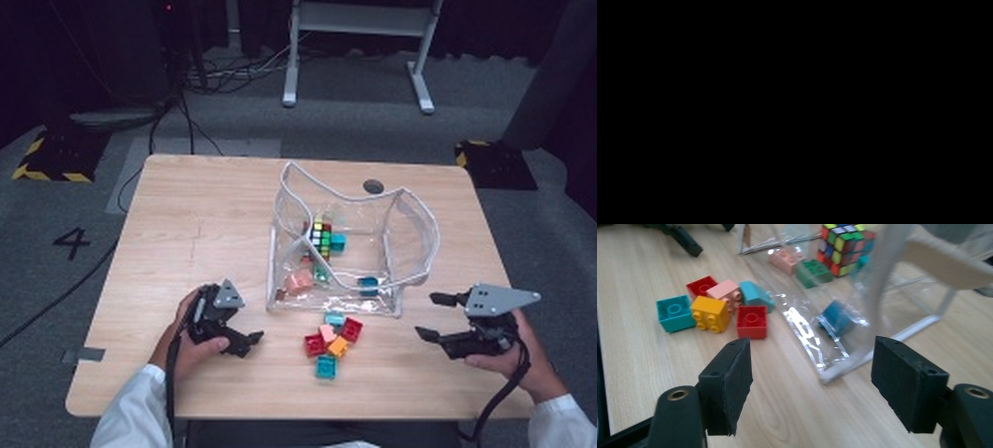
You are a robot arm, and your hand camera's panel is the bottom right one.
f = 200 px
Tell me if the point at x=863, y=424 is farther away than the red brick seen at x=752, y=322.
no
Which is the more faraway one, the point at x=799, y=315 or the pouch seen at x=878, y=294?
The point at x=799, y=315 is the more distant one.
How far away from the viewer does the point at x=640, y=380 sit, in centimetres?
Close to 19 cm.
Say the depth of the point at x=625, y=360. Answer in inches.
8 in.
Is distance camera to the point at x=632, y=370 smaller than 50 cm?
yes
